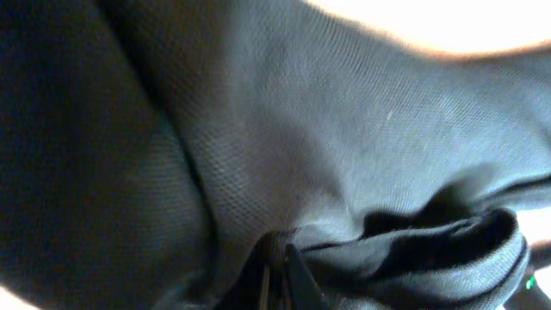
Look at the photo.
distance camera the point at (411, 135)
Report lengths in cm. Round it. Close to 11 cm.
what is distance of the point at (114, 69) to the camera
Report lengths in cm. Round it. 7 cm, roughly.
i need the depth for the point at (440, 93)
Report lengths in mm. The camera is 108 mm from the point at (440, 93).
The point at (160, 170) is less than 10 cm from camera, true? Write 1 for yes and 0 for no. 1
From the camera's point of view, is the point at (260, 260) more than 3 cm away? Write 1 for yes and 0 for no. 1
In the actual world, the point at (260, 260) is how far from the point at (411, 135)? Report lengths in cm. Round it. I get 8 cm.
